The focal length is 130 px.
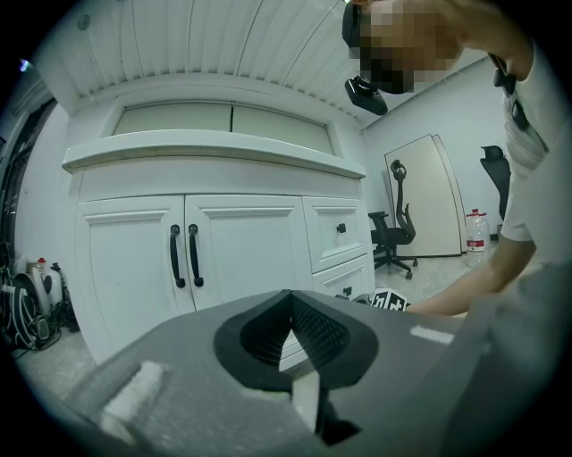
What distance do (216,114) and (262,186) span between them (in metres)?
1.98

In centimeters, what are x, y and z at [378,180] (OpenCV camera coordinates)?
(184.0, -90.2, 235.1)

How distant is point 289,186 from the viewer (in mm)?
355

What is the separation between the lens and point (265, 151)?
29.4cm

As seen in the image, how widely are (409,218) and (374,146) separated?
214.6 centimetres

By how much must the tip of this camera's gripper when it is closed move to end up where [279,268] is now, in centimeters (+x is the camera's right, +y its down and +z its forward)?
(-2.7, 5.0, 20.2)

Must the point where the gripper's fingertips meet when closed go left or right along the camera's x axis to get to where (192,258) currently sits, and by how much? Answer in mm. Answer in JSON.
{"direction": "left", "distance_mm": 176}

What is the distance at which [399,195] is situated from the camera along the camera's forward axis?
109.4 centimetres

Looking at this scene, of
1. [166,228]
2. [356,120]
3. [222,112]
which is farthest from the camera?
[356,120]

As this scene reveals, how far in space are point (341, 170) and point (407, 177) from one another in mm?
2129

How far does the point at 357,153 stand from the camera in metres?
2.26

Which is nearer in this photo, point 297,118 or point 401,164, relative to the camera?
point 401,164

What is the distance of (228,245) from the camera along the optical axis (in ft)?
0.87

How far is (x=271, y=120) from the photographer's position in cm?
174.3

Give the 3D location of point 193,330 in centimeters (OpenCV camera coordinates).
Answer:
(-4.7, 5.4, 4.9)

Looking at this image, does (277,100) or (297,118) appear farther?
(297,118)

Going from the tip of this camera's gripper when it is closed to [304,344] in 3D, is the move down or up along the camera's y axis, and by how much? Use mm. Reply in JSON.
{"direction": "down", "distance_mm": 37}

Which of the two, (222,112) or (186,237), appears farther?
(222,112)

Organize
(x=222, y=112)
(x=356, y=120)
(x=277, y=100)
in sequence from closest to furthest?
(x=222, y=112) → (x=277, y=100) → (x=356, y=120)

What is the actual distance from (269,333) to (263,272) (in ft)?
0.74

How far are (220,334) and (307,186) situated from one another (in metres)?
0.39

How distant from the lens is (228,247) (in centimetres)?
26.6

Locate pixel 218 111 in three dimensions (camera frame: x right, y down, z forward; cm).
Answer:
(-94.8, -157.8, 140.5)

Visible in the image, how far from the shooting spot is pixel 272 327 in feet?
0.26

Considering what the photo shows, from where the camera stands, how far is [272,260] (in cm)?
30.7

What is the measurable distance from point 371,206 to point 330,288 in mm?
2341

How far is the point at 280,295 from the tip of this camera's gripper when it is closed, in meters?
0.02
